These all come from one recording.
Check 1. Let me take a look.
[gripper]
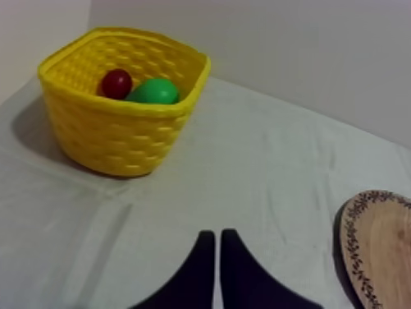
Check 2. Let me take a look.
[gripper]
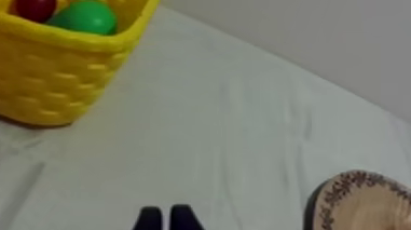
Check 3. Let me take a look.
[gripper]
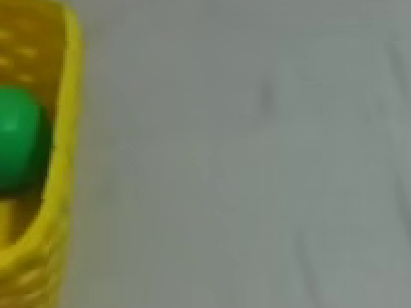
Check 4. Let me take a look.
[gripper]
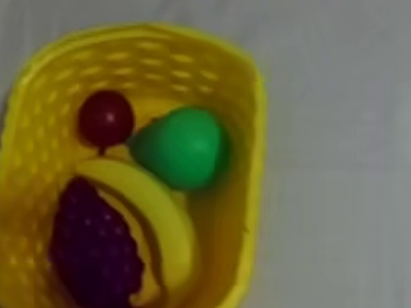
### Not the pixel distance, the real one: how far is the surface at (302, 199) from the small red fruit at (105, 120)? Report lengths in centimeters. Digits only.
18.0

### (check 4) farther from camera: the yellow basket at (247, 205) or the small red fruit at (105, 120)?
small red fruit

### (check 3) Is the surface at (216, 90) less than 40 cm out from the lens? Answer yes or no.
no

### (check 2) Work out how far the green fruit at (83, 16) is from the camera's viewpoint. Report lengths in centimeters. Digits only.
39.7

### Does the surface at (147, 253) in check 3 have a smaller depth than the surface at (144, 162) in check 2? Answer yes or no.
no

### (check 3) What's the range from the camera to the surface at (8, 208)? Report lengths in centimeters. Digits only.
47.9

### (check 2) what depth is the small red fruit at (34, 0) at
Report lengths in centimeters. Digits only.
41.9

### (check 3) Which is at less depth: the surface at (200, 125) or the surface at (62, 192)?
surface at (62, 192)

